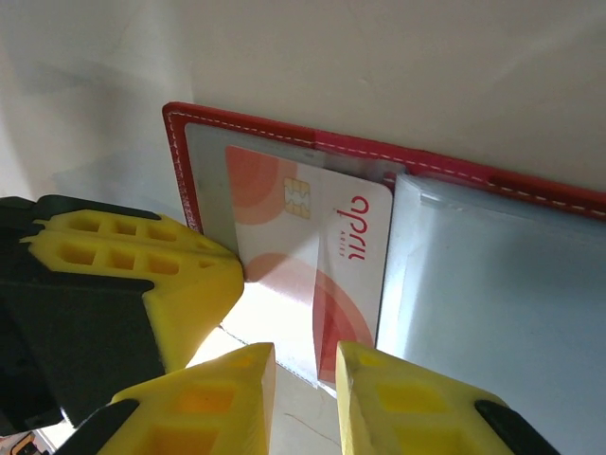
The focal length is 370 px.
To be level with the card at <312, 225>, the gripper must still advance 0.026 metres.
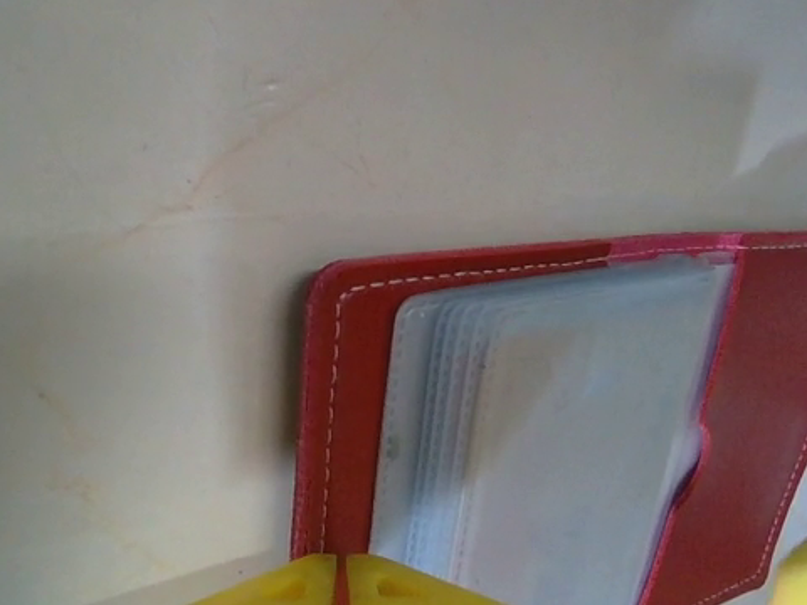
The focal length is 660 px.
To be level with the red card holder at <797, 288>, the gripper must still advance 0.068 metres.
